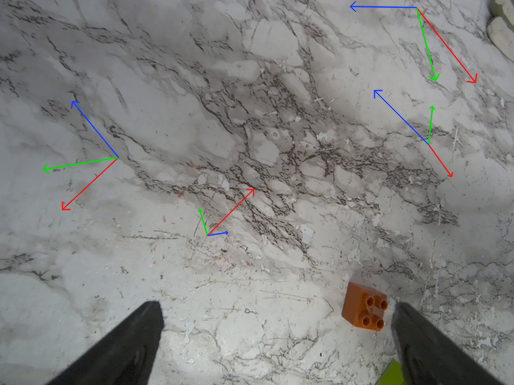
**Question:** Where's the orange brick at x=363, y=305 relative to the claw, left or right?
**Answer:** The orange brick at x=363, y=305? right.

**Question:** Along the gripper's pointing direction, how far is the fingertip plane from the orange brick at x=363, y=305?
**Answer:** 8cm more.

